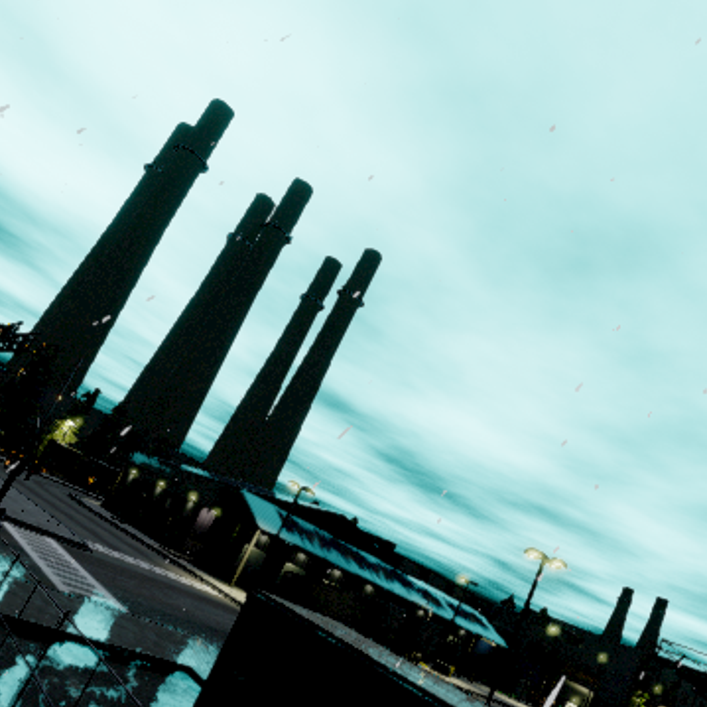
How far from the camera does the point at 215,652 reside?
23.2 meters

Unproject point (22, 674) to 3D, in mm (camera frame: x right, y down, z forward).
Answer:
(-7121, 7076, 13544)

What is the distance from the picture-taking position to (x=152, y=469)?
75.8m

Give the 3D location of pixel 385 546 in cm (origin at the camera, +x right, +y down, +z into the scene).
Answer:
(375, 2226, 6864)

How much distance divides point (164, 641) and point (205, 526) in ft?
136

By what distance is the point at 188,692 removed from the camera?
1836cm

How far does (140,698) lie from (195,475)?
5173 centimetres

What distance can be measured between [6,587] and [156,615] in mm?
8810

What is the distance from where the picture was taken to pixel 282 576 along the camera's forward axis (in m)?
60.2

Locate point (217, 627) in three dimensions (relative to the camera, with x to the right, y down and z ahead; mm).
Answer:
(-6789, 14082, 30981)

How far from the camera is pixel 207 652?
74.5 ft

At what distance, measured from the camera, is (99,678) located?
16.3 m

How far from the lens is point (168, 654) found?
1988cm

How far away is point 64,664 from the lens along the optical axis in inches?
636

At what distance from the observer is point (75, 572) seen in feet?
95.7

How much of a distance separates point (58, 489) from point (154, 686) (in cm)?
7036
